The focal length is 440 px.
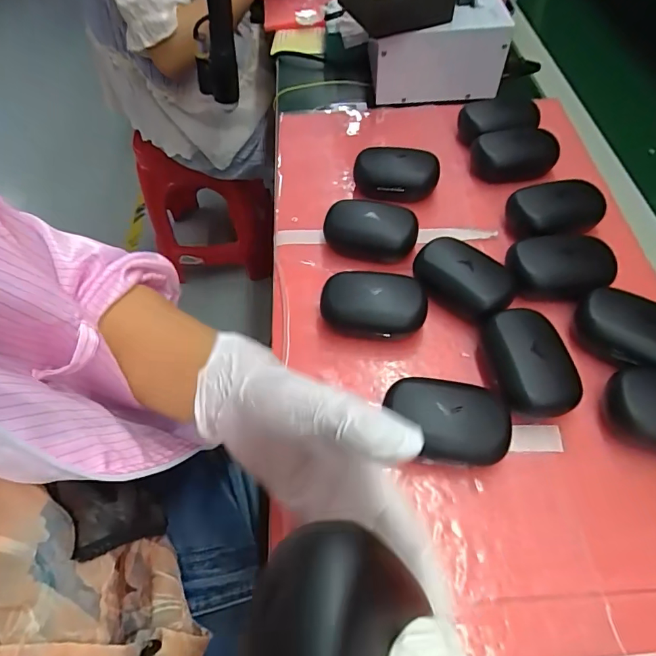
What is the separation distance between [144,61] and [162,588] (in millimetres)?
910

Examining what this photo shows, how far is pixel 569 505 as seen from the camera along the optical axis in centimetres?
29.4

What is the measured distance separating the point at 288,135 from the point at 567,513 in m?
0.501

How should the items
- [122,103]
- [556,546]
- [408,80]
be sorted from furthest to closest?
[122,103] > [408,80] > [556,546]

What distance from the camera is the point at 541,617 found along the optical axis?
25.8 centimetres

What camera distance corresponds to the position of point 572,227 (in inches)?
16.10

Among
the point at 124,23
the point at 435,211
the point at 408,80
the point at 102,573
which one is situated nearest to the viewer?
the point at 102,573

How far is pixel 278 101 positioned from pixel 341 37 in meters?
0.123

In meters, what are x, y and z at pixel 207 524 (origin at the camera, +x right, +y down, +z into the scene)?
(-0.096, 0.158, 0.348)

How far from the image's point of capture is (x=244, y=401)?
216 mm

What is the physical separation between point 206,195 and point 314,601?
162.8cm

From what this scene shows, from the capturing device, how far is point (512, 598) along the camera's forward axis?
0.864 ft

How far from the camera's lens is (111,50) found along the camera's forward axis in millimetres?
870

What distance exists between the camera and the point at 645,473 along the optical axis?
0.302m

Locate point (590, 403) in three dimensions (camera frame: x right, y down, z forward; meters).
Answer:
(0.199, 0.057, 0.333)

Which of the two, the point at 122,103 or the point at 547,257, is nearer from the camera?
the point at 547,257

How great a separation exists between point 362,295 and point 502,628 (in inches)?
9.25

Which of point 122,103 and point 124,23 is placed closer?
point 124,23

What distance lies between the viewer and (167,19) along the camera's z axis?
0.718 metres

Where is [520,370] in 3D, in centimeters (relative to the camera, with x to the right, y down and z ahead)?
(13.9, 3.1, 31.6)

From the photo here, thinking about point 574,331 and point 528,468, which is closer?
point 528,468

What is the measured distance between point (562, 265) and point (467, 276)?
0.085 meters

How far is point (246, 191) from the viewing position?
152.7 centimetres
